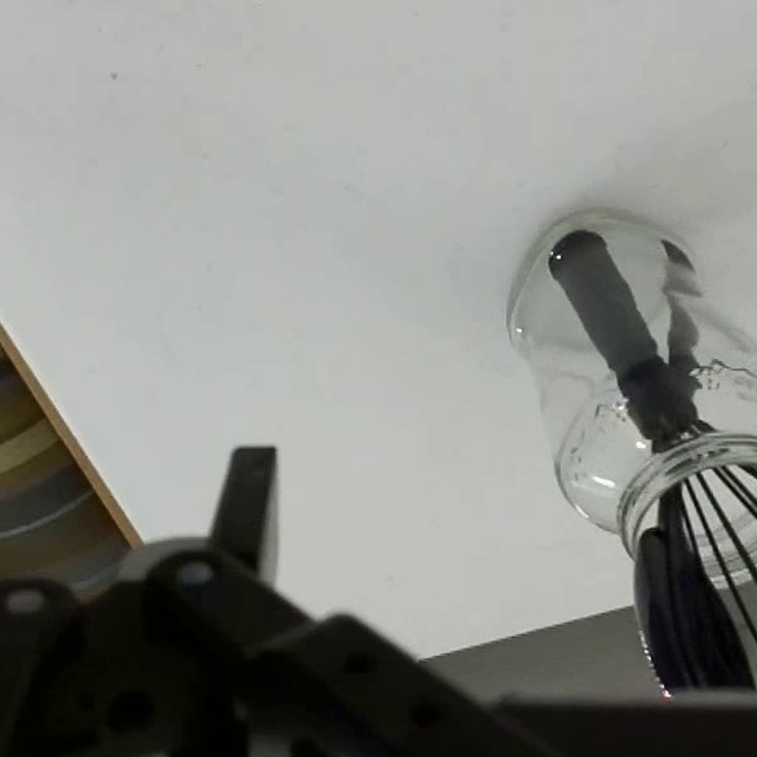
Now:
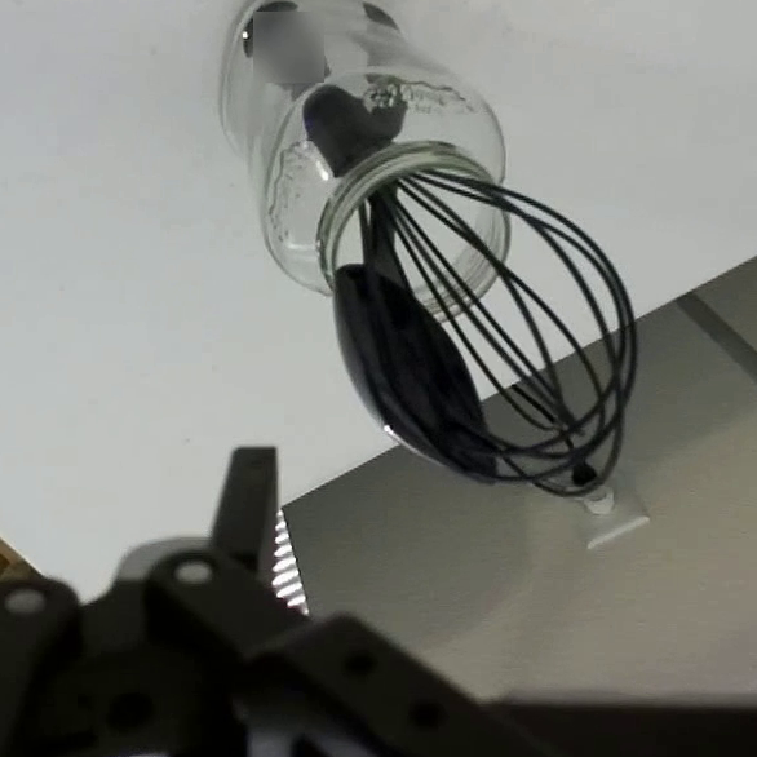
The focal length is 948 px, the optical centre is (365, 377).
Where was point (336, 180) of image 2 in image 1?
[653, 454]
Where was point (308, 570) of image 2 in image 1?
hidden
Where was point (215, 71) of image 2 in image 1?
[510, 279]
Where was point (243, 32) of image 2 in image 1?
[551, 254]
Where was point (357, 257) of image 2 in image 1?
[656, 519]
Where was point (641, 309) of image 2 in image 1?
out of view
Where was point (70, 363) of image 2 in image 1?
[306, 493]
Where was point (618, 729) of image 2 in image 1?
on the gripper
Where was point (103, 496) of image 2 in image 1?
hidden
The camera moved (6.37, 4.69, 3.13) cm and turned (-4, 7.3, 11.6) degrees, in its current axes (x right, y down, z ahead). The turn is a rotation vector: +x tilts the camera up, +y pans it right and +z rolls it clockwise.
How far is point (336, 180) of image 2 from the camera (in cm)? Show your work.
In image 1: (653, 454)
Lens distortion: small
With the camera's turn undone = (653, 454) rotated by (4, -7.3, -11.6) degrees = (528, 341)
Disparity in x = 528 - 336 = 192 px
Pixels from centre = 528 - 365 = 163 px
Depth = (focal length * move right - pixels from centre * move ahead) / disparity = (948 * 6.37 - 163 * 3.13) / 192 = (6038.76 - 510.19) / 192 = 5528.57 / 192 = 28.8 cm
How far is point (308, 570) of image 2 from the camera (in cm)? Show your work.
In image 1: hidden, so can't triangulate
Depth: about 110.9 cm
